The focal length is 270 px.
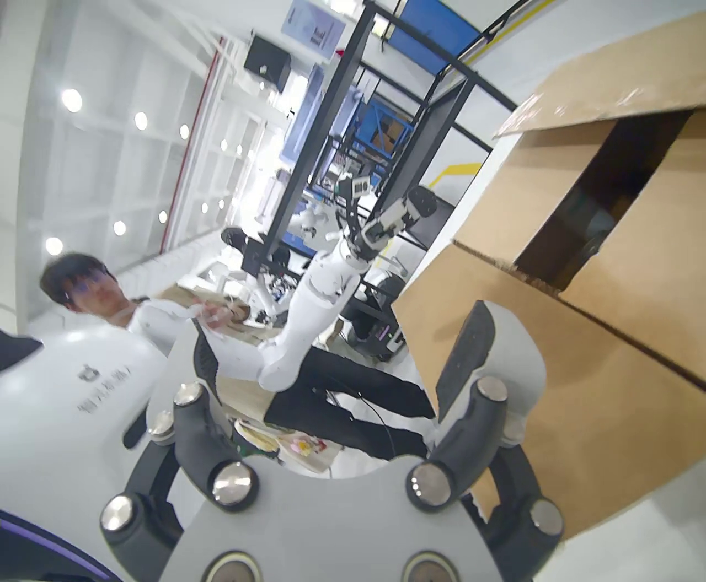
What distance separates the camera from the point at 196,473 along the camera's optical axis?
61 mm

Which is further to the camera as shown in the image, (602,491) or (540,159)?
(540,159)

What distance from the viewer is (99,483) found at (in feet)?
0.772

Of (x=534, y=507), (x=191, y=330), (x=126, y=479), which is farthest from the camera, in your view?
(x=126, y=479)

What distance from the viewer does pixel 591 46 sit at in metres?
1.284

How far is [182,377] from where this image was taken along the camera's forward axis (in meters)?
0.084

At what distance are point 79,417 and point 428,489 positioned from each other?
13.72 inches

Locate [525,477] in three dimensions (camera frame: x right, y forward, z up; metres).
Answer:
(0.049, 0.071, -0.051)

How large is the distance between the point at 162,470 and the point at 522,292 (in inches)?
9.46

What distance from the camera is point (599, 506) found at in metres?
0.116

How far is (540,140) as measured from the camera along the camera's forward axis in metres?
0.277

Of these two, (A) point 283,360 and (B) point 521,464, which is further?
(A) point 283,360

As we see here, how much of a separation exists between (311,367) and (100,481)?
0.844m

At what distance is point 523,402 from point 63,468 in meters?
0.364

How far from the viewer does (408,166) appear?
0.944m

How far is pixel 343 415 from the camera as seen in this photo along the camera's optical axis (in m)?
1.029

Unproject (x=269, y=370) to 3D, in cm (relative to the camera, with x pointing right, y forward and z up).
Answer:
(-21.1, 71.7, -21.2)

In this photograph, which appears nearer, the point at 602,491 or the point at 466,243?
the point at 602,491

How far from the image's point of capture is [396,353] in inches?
76.93

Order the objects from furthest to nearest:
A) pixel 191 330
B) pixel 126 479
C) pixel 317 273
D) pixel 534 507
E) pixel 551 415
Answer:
pixel 317 273 > pixel 126 479 > pixel 551 415 > pixel 191 330 > pixel 534 507

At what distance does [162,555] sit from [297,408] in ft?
3.197

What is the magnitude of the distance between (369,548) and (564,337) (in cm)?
17.6

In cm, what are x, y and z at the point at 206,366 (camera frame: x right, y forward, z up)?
(-5.2, 9.6, -2.7)
